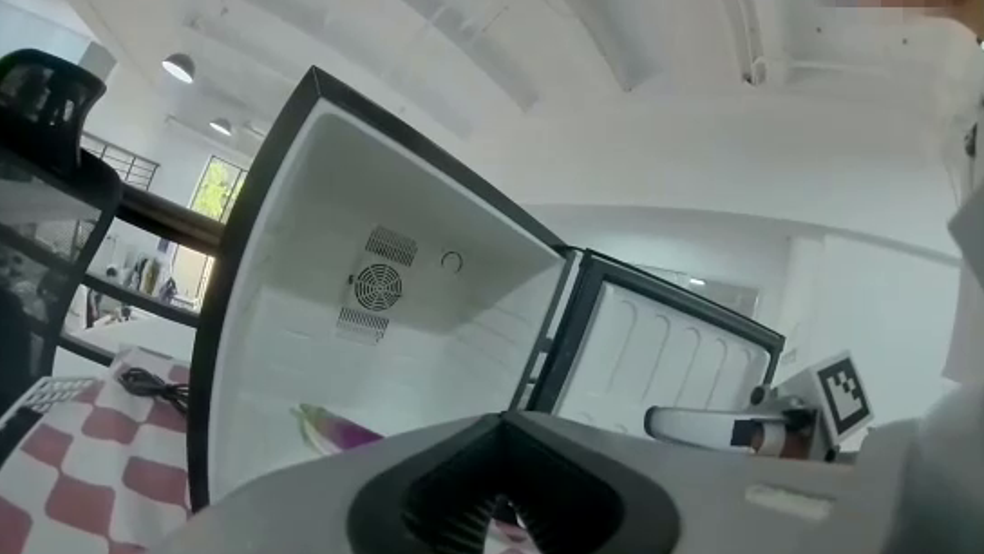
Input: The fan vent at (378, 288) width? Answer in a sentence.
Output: In reality, the fan vent at (378, 288) is 8.3 centimetres wide.
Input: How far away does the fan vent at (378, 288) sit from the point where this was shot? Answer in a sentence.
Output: From the viewpoint of this photo, the fan vent at (378, 288) is 46.7 centimetres away.
